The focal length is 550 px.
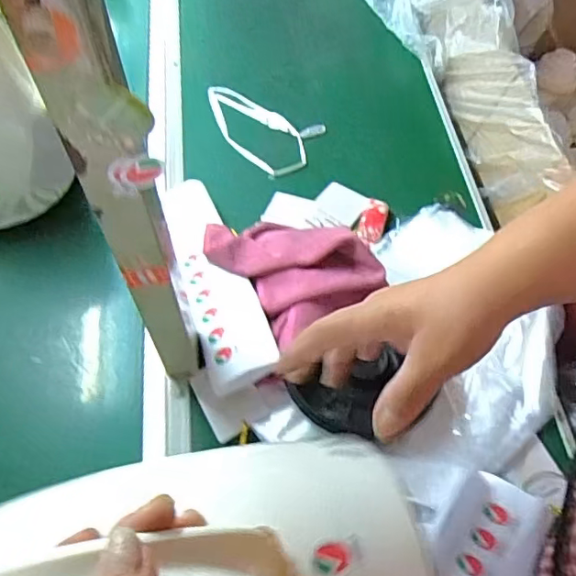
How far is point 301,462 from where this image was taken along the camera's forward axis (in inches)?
12.42

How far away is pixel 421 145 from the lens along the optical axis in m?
0.680

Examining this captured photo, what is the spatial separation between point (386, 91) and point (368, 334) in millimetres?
499

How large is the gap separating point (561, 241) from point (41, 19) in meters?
0.273

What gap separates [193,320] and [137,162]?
0.850 feet

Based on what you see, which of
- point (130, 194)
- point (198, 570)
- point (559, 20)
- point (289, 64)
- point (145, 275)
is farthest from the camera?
point (559, 20)

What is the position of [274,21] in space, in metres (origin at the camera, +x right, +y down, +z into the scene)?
(-0.019, -0.391, 0.812)

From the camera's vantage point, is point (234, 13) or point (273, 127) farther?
point (234, 13)

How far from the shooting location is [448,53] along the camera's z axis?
2.440 feet

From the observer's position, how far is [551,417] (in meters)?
0.497

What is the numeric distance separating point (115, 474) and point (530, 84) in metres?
0.562

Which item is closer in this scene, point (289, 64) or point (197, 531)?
point (197, 531)

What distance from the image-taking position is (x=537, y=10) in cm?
85.7

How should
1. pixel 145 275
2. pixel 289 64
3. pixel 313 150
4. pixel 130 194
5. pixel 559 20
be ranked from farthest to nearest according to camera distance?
pixel 559 20
pixel 289 64
pixel 313 150
pixel 145 275
pixel 130 194

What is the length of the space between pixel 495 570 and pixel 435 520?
5.5 cm

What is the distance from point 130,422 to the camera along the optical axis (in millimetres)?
513

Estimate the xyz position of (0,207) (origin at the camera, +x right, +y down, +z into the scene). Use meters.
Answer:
(-0.297, -0.083, 0.572)

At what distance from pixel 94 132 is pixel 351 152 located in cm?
45.4

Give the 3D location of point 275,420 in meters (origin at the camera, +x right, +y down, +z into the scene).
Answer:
(-0.011, 0.115, 0.482)

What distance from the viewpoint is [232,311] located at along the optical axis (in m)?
0.511

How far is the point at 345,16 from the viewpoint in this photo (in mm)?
813

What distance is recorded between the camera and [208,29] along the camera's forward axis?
0.775m

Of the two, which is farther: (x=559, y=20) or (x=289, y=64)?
(x=559, y=20)
